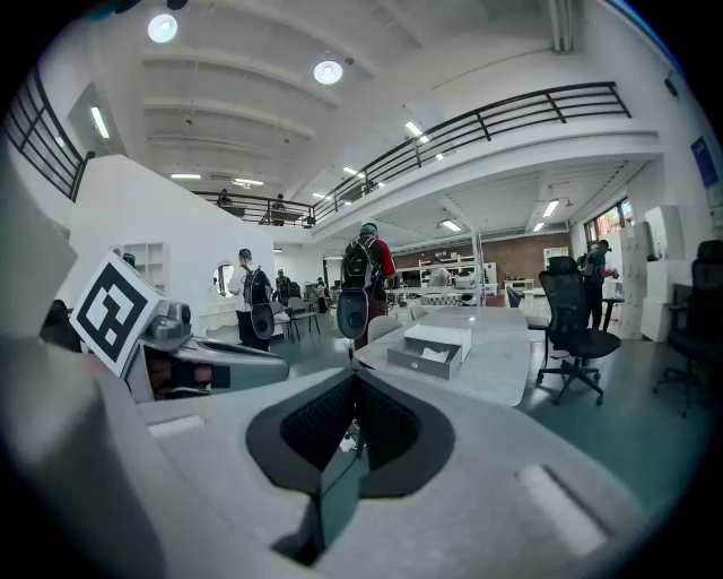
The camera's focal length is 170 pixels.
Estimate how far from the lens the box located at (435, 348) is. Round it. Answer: 60 cm
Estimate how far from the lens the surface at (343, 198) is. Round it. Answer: 438 cm
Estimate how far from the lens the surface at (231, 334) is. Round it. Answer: 225 cm
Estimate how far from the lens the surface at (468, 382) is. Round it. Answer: 41 cm
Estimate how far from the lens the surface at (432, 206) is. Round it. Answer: 347 cm
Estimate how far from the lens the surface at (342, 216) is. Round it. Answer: 407 cm
